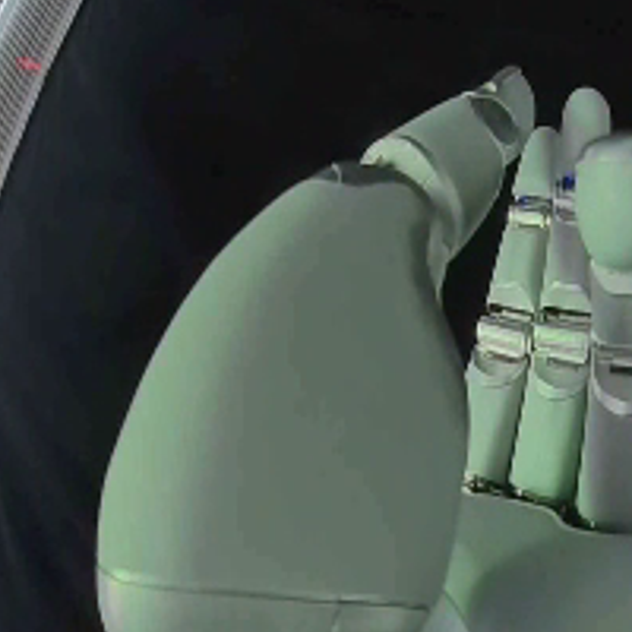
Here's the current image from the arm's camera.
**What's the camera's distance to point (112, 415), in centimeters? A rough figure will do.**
83 centimeters

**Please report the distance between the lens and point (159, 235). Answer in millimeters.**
826 millimeters

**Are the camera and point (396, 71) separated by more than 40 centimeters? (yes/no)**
Yes

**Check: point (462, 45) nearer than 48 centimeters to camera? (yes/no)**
No

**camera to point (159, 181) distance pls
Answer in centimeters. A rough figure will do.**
85 centimeters

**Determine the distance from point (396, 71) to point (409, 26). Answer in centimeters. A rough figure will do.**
8 centimeters

